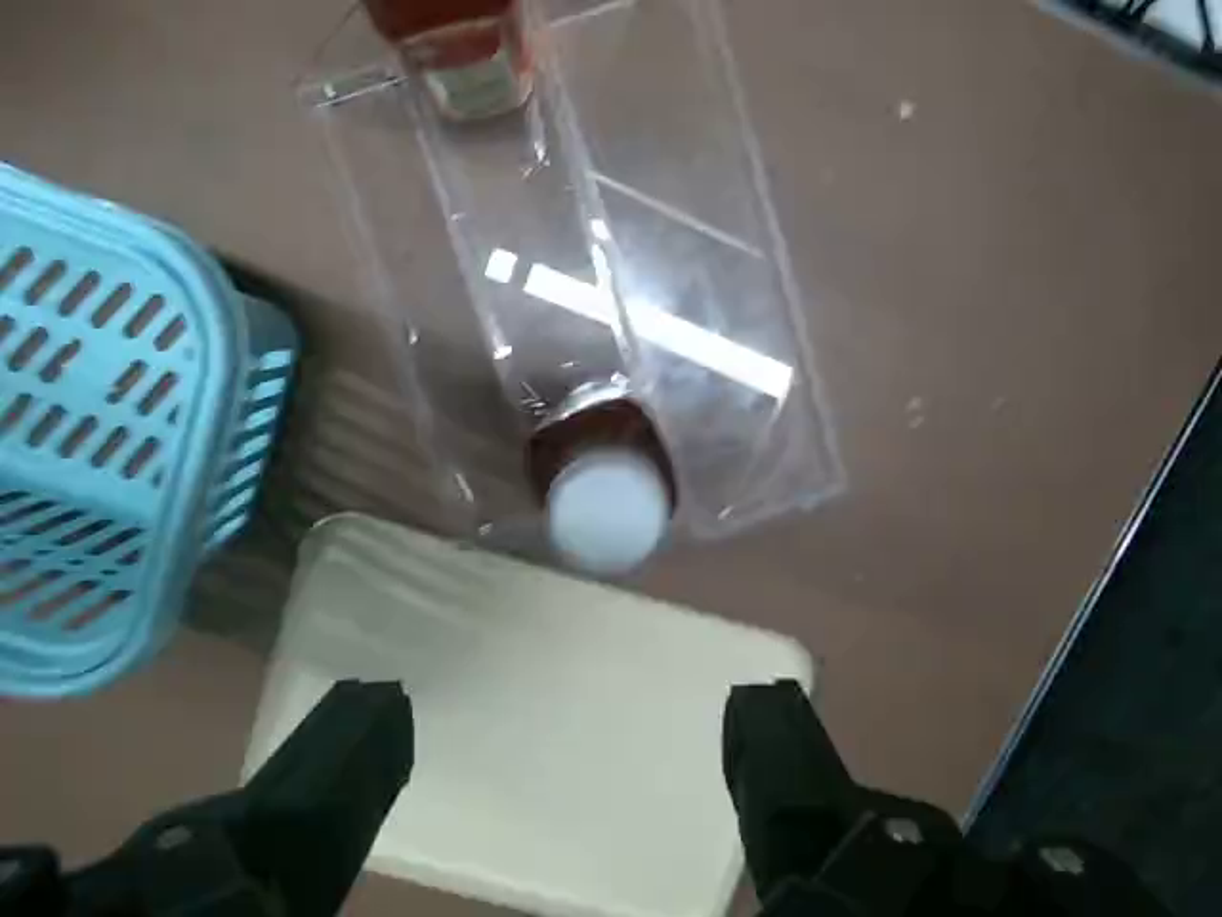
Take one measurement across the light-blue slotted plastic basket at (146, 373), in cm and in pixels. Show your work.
Real size ≈ 20.1 cm
Edge pixels: (148, 220), (148, 656)
Size in the image = 656 − 220 = 436 px
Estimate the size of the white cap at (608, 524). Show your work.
Real size ≈ 4.1 cm
Edge pixels: (608, 449), (608, 574)
Size in the image = 574 − 449 = 125 px
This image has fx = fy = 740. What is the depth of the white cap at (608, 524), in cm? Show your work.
Distance = focal length × real size / size in the image = 740 × 4.1 / 125 = 24.3 cm
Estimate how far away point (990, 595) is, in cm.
54.7
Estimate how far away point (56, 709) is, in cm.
53.6
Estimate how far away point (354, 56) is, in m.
0.47
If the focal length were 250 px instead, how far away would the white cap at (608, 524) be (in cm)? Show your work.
Distance = focal length × real size / size in the image = 250 × 4.1 / 125 = 8.2 cm
